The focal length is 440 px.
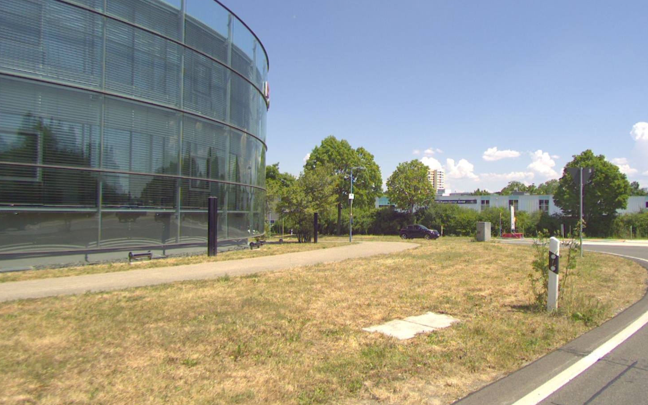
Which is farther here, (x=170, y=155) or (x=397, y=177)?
(x=397, y=177)

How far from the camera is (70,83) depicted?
12.2 metres

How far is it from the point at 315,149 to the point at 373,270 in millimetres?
54336

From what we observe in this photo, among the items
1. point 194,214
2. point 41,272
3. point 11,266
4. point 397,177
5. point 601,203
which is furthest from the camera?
point 397,177

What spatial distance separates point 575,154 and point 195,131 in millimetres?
58149

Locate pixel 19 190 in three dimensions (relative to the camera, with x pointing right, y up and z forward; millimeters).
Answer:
(-8184, 306, 12252)

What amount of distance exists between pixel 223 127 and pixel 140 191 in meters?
4.56

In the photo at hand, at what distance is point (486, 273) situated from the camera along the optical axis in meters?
9.57

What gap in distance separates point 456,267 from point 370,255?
3.73m

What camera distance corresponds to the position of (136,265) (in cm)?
1147

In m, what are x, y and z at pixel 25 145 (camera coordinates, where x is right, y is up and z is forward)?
(-7.83, 1.45, 11.94)

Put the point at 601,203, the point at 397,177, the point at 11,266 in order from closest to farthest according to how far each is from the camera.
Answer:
the point at 11,266
the point at 601,203
the point at 397,177

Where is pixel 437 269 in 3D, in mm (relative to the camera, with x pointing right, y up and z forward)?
(2592, -1478, 10010)

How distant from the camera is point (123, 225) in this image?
14277 mm

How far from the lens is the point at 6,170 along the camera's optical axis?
12042 mm

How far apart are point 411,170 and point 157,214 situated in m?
59.4

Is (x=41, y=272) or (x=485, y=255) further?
(x=485, y=255)

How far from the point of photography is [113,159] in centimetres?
1421

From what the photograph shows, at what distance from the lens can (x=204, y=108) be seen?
17226mm

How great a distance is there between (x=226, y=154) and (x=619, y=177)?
5731 centimetres

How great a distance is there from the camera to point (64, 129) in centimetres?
1468

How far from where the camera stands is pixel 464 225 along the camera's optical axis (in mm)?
66038

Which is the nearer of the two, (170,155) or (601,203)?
(170,155)
